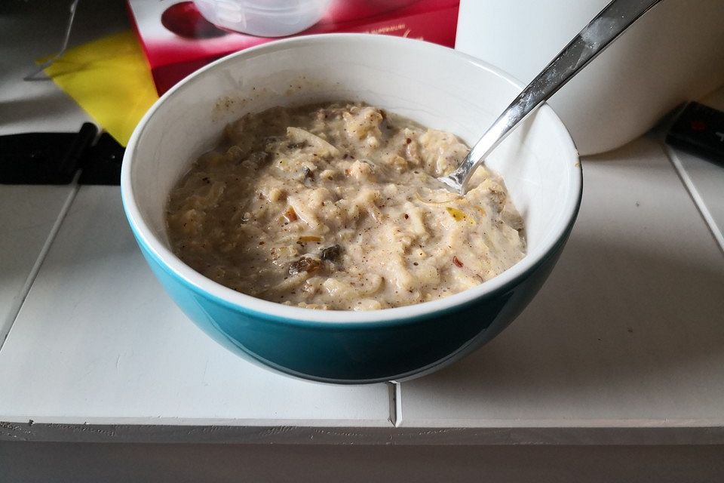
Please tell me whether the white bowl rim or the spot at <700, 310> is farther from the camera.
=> spot at <700, 310>
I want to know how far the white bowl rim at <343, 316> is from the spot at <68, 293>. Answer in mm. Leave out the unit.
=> 149
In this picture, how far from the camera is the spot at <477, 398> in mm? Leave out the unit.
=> 357
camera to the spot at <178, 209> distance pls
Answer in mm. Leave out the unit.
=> 368
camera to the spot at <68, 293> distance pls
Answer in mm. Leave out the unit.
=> 394
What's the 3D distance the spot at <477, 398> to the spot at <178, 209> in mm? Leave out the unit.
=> 132
